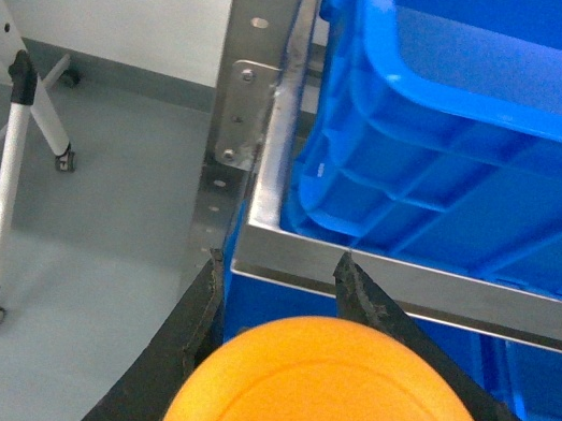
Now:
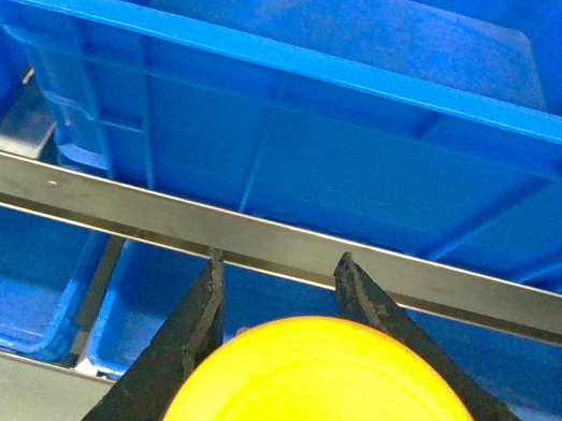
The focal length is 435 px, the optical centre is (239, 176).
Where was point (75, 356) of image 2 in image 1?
hidden
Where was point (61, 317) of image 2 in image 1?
hidden
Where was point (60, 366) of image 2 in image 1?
hidden
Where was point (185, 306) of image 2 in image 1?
on the gripper
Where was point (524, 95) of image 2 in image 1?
out of view
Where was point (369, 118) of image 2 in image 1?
out of view
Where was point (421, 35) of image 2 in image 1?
[558, 78]
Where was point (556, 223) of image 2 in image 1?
out of view
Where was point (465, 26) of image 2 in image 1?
out of view
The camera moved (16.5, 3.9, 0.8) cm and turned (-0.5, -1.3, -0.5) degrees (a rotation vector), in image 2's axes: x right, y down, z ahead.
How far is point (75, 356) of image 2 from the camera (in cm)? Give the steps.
Same point in image 1: hidden, so can't triangulate
Depth ≈ 65.0 cm
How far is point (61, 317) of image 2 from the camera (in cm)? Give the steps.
Same point in image 1: hidden, so can't triangulate
Depth ≈ 59.4 cm
